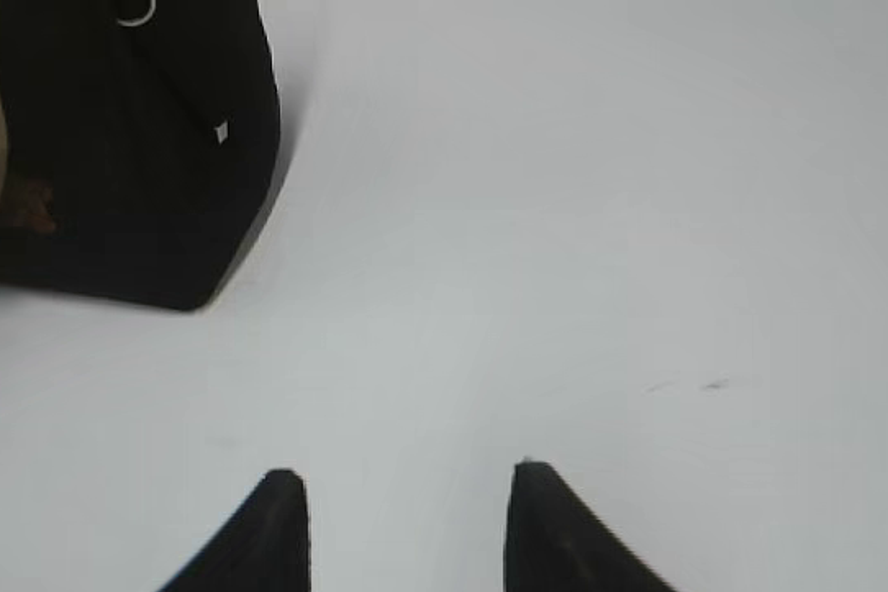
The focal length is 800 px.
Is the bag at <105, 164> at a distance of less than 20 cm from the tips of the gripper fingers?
No

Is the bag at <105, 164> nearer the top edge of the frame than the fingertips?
Yes

